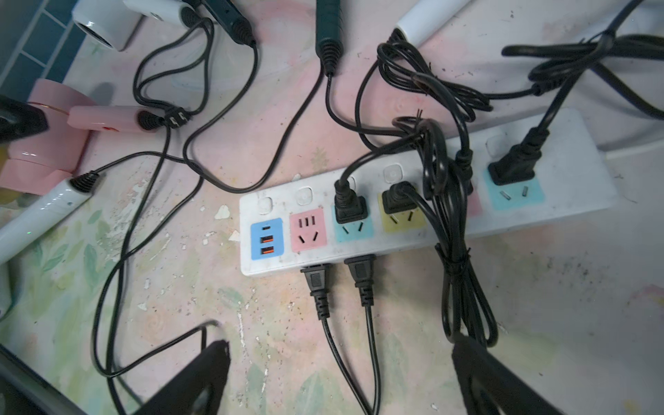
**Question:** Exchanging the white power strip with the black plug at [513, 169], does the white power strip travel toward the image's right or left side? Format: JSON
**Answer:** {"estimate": "right"}

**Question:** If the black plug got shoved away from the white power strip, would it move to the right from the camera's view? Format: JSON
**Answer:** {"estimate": "yes"}

